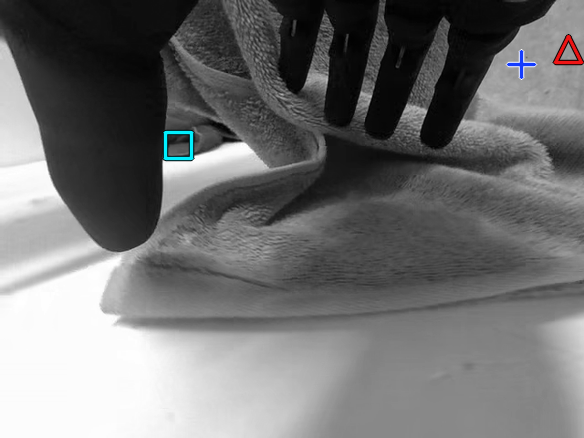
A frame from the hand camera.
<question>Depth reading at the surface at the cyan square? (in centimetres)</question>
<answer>45.6 centimetres</answer>
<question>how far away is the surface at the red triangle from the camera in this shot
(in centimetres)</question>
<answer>47.8 centimetres</answer>
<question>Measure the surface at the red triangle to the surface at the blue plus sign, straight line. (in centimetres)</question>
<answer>5.4 centimetres</answer>
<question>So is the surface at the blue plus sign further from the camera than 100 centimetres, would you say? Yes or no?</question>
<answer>no</answer>
